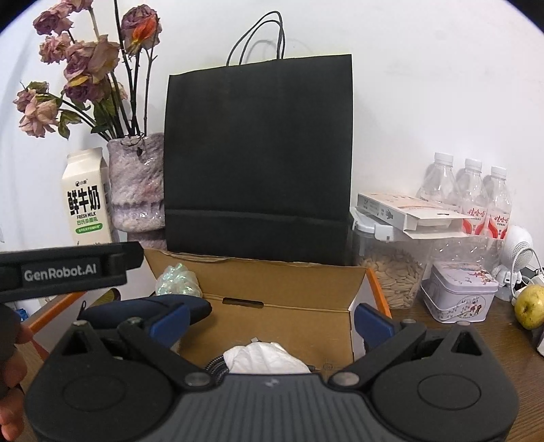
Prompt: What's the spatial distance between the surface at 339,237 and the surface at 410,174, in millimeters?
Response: 189 millimeters

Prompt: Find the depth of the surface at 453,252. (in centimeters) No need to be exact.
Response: 33 centimeters

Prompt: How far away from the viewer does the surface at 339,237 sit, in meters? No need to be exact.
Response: 0.29 meters

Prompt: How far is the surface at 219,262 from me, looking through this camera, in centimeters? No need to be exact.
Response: 33 centimeters

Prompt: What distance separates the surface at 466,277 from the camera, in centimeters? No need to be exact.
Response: 27 centimeters

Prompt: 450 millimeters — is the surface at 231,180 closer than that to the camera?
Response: yes

